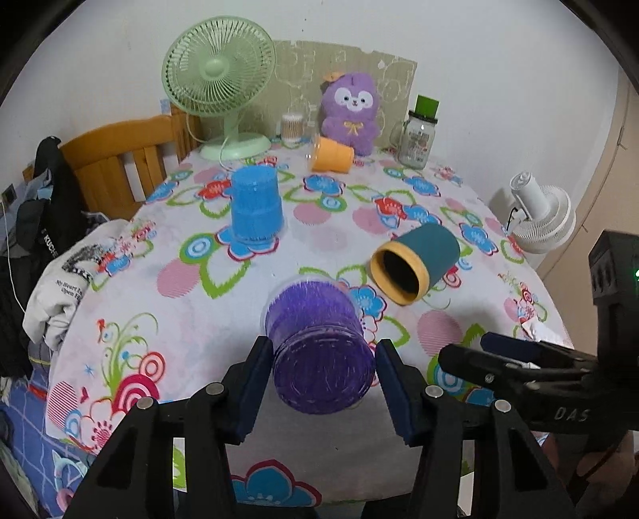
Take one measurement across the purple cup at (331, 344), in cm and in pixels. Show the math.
Real size ≈ 4.4 cm
Endpoints: (274, 354), (364, 339)
Size in the image = √((364 − 274)² + (354 − 339)²) = 91 px
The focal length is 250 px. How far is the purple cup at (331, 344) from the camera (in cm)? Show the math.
Distance from the camera = focal length × real size / size in the image = 250 × 4.4 / 91 = 12.1 cm
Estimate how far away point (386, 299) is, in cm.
25.5
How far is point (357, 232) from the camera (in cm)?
32.7
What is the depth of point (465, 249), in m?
0.33
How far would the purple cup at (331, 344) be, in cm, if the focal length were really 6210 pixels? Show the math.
Distance from the camera = focal length × real size / size in the image = 6210 × 4.4 / 91 = 300.3 cm
